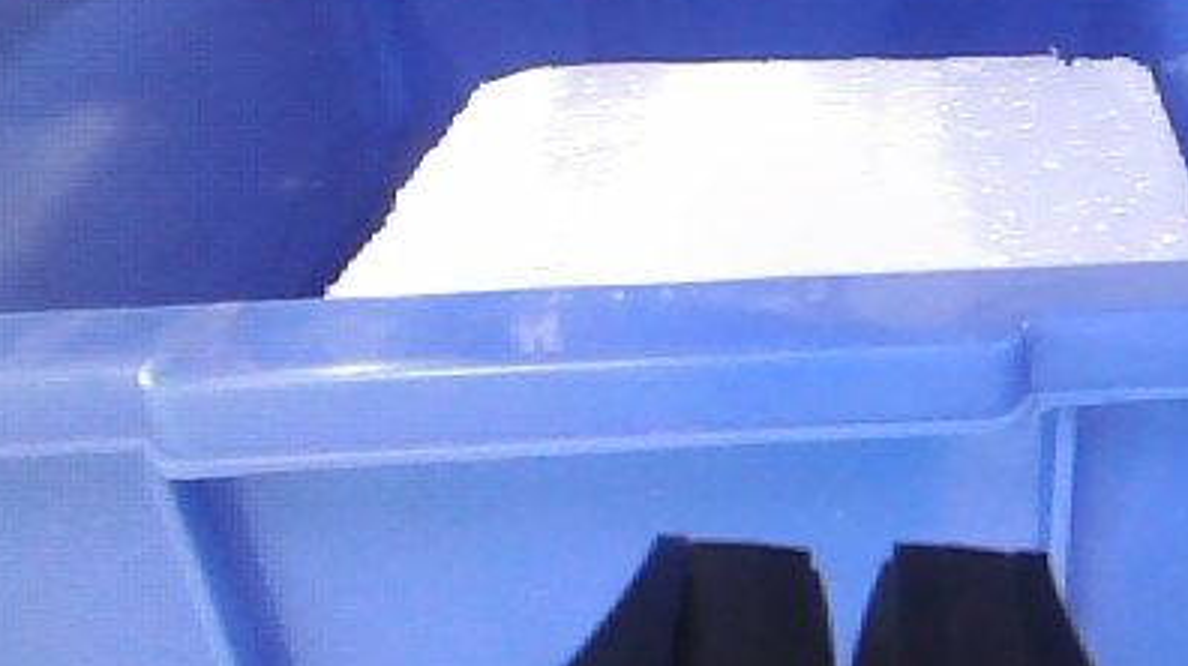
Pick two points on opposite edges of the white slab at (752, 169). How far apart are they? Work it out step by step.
True size ≈ 25.4 cm
Opposite edges: (402, 183), (1181, 152)
Size in pixels = √((1181 - 402)² + (183 - 152)²) = 780 px
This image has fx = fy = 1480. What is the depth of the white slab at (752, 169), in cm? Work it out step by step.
Distance from the camera = focal length · true size / size in pixels = 1480 · 25.4 / 780 = 48.2 cm
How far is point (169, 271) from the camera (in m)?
0.419
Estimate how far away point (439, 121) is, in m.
0.673
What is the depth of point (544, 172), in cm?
48.2
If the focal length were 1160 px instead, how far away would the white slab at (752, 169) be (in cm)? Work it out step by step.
Distance from the camera = focal length · true size / size in pixels = 1160 · 25.4 / 780 = 37.8 cm
